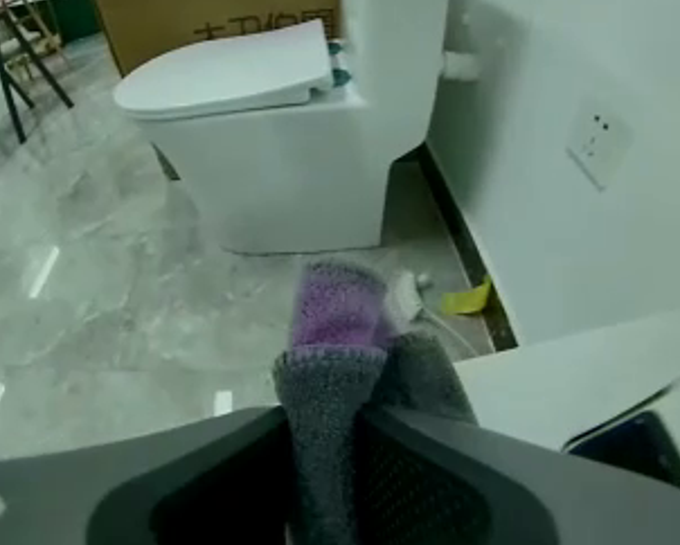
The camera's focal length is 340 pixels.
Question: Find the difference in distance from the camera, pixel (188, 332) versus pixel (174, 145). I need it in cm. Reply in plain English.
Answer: Seen from the camera, pixel (188, 332) lies further off than pixel (174, 145) by about 15.8 cm.

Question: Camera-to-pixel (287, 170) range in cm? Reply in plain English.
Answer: The depth of pixel (287, 170) is 59.3 cm.

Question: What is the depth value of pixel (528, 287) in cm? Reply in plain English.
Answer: From the lens, pixel (528, 287) is about 54.1 cm away.

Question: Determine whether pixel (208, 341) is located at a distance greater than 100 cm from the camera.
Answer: no

